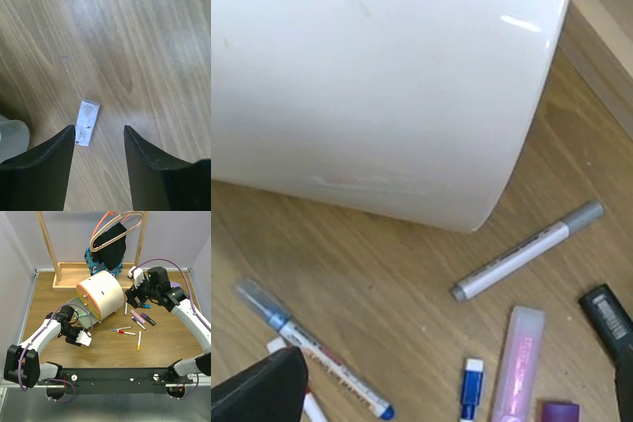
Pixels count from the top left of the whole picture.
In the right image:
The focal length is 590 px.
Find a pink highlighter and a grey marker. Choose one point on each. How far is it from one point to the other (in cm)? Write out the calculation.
Pink highlighter: at (510, 412), depth ≈ 39.3 cm
Grey marker: at (529, 248), depth ≈ 40.8 cm
Gap in the image plane ≈ 11.1 cm
Depth gap = 40.8 - 39.3 = 1.5 cm
Distance = √(gap in the image plane² + depth gap²) = √(11.1² + 1.5²) = 11.2 cm
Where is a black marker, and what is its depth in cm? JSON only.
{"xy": [602, 310], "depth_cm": 41.0}
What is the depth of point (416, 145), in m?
0.218
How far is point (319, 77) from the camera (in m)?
0.196
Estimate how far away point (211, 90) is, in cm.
20.2
